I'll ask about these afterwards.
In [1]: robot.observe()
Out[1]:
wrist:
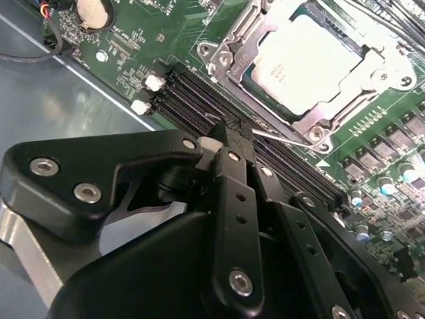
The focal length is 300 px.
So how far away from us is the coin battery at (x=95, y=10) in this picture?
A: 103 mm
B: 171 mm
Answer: B
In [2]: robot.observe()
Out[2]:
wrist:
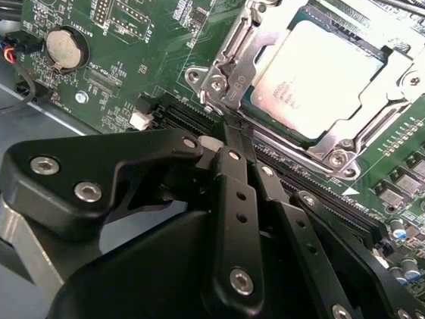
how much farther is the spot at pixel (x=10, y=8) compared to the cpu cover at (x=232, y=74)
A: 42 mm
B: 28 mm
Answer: B
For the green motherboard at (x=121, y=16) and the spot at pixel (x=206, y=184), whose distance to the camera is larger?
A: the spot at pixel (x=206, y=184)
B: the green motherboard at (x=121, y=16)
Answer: B
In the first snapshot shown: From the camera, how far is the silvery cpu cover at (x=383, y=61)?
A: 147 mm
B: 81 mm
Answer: A
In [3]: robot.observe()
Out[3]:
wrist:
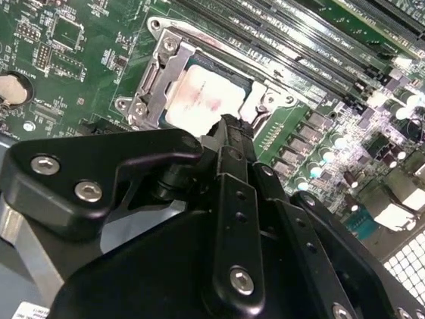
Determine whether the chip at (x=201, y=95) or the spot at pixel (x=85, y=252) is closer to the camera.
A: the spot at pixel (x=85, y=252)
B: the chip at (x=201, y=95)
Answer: A
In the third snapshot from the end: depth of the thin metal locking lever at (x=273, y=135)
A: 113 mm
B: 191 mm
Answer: B
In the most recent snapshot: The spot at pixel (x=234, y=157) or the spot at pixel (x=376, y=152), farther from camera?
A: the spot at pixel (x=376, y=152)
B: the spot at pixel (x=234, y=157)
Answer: A
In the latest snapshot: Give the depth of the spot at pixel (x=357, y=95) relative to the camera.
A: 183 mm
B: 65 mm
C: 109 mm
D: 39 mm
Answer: A
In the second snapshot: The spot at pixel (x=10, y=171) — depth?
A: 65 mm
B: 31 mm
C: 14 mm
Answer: A
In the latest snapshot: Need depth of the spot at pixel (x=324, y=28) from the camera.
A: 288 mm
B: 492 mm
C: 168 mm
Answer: C
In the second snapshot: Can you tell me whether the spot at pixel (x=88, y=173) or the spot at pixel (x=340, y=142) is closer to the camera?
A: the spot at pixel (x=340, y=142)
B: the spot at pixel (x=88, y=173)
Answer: B
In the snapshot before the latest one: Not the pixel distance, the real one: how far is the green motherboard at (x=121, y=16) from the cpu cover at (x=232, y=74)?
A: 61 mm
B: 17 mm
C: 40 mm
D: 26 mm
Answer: A
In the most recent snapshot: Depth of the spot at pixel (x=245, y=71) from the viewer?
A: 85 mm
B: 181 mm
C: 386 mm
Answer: B
